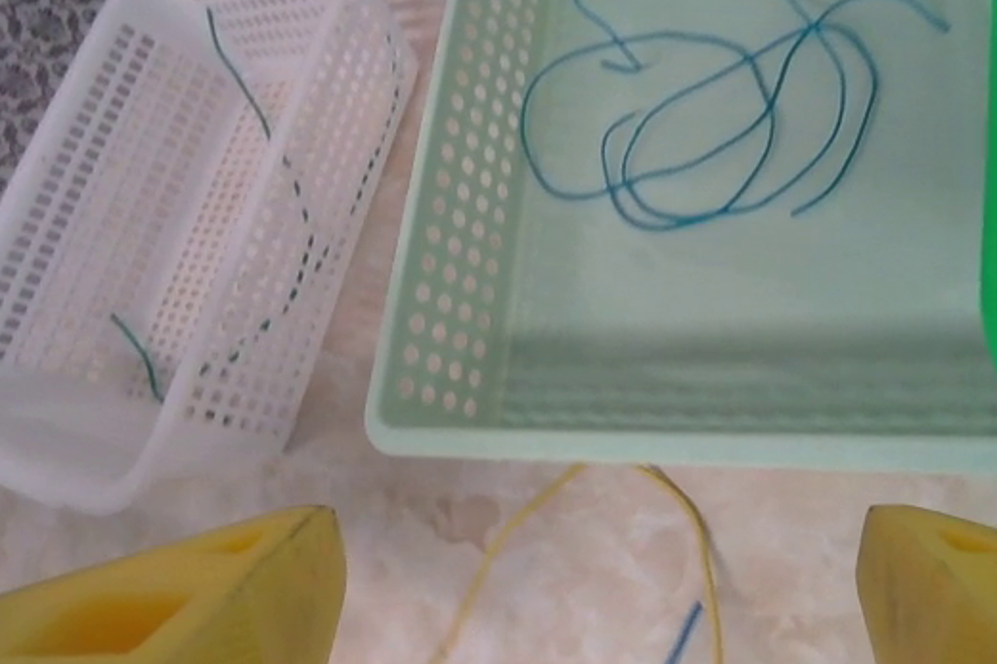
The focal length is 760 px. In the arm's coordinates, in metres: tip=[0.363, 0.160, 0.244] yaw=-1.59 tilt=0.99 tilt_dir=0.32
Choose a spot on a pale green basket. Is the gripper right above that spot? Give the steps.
Pale green basket: pixel (555, 332)
Spot straight below the gripper: (882, 596)
Gap right in the picture ≈ -0.138 m
Gap up in the picture ≈ 0.127 m
Picture right, in the arm's axes = (cos(yaw), sin(yaw)) = (cos(-1.59), sin(-1.59)) = (-0.019, -1.000)
Picture up, in the arm's axes = (-sin(yaw), cos(yaw)) = (1.000, -0.019)
Move = gap right × picture right + gap up × picture up = -0.138 × (-0.019, -1.000) + 0.127 × (1.000, -0.019) = (0.130, 0.136) m
Target = tip + move = (0.363, 0.160) + (0.130, 0.136) = (0.493, 0.296) m
Length of the move = √(0.130² + 0.136²) = 0.188 m
Lined up (within 0.02 m)? 0.188 ≥ 0.02, so no
